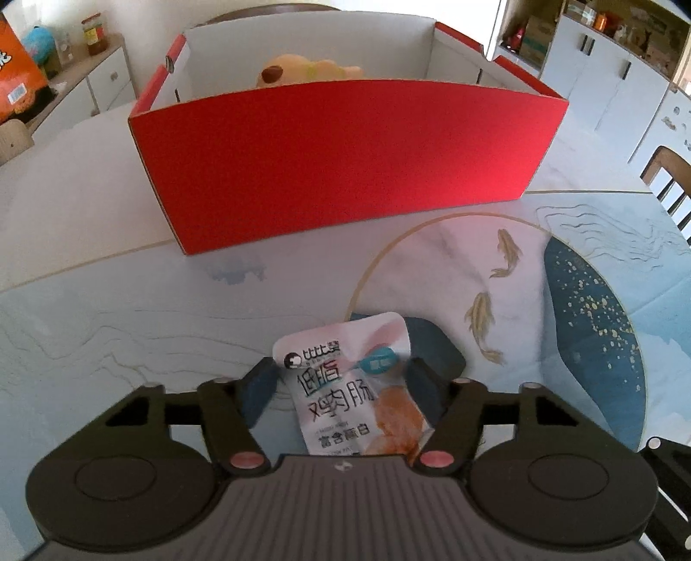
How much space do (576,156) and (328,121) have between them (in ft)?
1.253

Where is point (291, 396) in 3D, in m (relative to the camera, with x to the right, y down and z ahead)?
(-0.025, 0.054, 0.152)

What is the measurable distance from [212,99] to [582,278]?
284 millimetres

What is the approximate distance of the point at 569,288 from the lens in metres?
0.207

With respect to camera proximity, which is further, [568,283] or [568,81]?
[568,81]

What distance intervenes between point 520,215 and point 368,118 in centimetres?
17.1

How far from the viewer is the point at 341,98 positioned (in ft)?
0.442

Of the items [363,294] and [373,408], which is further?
[363,294]

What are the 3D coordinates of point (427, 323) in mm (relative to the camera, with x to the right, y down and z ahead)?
(50, 21, 186)

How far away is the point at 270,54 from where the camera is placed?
0.263 metres

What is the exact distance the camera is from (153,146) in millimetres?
126

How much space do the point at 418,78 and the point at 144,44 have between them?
0.931 metres

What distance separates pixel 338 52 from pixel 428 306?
0.933 ft

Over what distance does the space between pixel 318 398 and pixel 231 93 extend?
0.145 metres

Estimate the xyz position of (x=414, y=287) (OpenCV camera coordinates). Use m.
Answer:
(0.045, 0.000, 0.199)

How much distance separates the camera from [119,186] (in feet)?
0.792

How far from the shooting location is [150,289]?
0.187 metres

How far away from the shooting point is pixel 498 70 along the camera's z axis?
0.703ft

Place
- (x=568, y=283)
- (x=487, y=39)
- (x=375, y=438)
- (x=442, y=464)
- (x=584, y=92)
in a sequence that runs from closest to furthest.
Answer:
(x=442, y=464)
(x=375, y=438)
(x=568, y=283)
(x=487, y=39)
(x=584, y=92)

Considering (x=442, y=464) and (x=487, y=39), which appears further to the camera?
(x=487, y=39)

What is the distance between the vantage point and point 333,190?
19.1 centimetres

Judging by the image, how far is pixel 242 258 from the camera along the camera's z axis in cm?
20.4

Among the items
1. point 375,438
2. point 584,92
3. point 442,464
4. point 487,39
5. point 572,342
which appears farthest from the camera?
point 584,92
